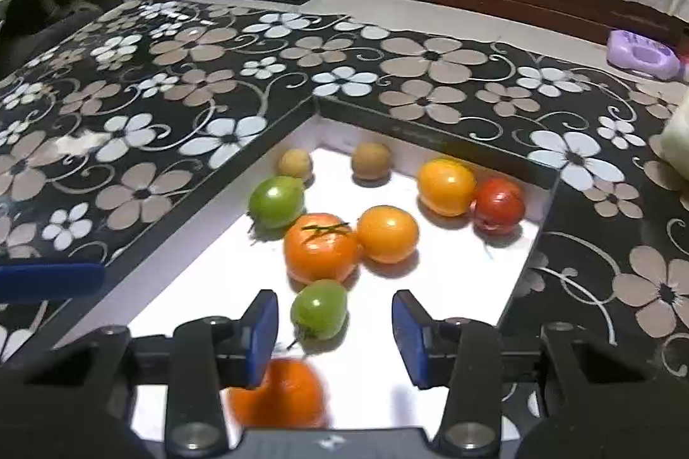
Prompt: Do you know how wide the green fruit @ column 275, row 201 is in mm? No need to be exact. Reply in plain English.
Response: Close to 32 millimetres.

Prompt: What's the z-distance of the green fruit @ column 275, row 201 from the camera in mm? No need to be exact. Reply in plain English.
Response: 270 millimetres, roughly.

